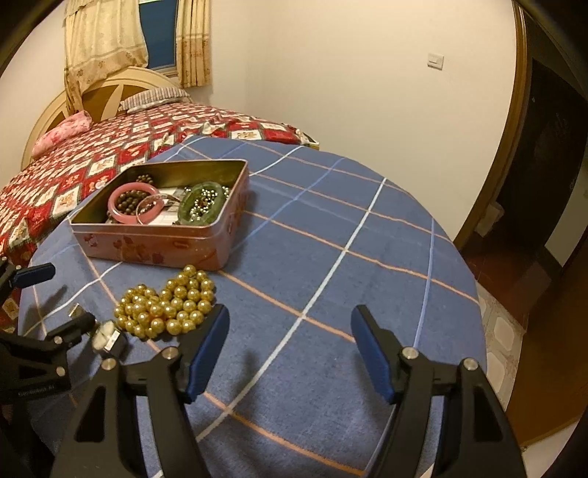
blue checked cloth pixel: 331,228
